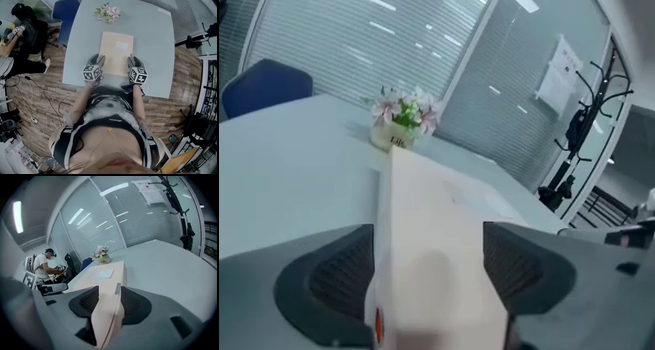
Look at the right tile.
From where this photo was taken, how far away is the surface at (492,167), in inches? Approximately 32.7 in
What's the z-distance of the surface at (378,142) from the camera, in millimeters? Approximately 385 mm
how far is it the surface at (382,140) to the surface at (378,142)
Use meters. Approximately 0.012 m
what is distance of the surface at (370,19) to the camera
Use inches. Approximately 18.9 in
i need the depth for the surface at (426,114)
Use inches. Approximately 13.8 in
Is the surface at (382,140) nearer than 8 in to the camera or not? No
